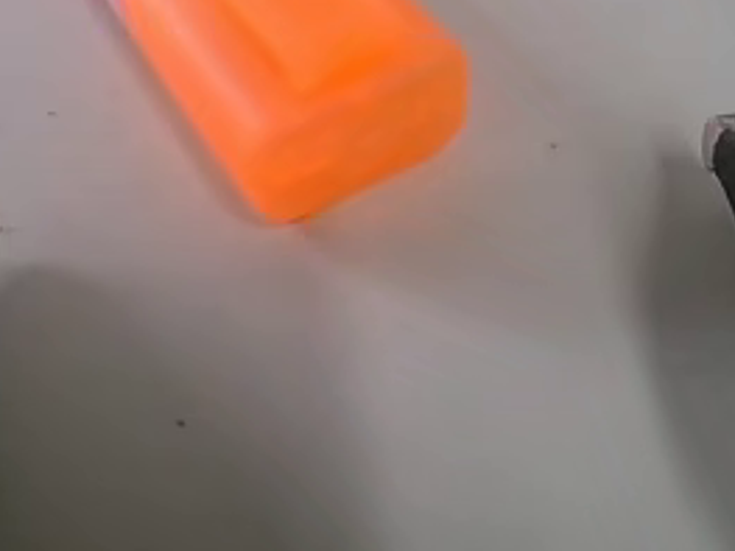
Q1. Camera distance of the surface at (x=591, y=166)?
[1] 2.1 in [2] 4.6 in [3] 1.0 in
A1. 2

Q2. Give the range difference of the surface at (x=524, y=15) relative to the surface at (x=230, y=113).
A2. 1.1 in

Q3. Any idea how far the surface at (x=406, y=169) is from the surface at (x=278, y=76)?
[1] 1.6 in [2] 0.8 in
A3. 2

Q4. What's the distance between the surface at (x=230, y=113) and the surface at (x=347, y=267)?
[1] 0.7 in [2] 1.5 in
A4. 1

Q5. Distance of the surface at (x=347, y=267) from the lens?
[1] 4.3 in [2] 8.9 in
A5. 1

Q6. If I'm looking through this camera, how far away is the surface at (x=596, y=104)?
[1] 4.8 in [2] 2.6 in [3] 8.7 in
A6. 1

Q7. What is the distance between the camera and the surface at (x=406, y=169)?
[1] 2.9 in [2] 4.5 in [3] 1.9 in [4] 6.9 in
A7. 2

